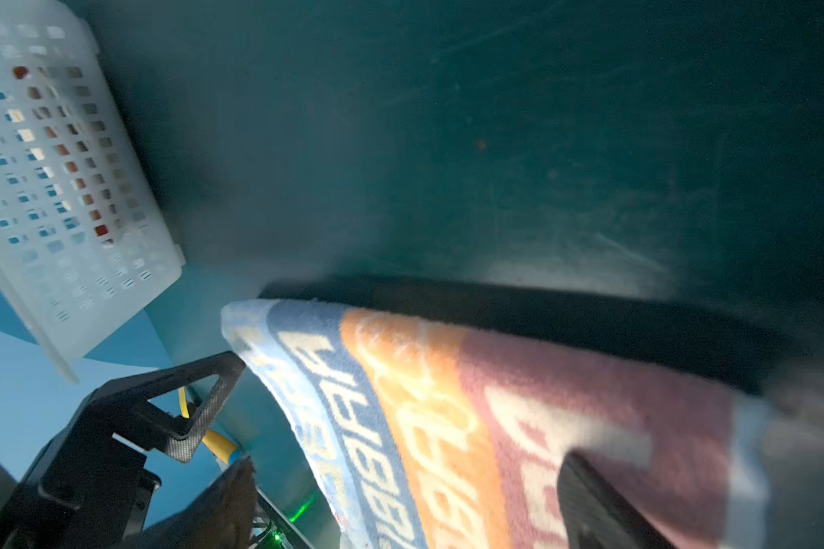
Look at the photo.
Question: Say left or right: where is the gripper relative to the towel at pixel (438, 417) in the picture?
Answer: left

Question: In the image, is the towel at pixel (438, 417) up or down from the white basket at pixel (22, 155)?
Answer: down

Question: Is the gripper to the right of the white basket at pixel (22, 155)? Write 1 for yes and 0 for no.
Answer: 1

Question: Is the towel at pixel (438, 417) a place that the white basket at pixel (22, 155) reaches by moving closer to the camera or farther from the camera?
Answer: closer

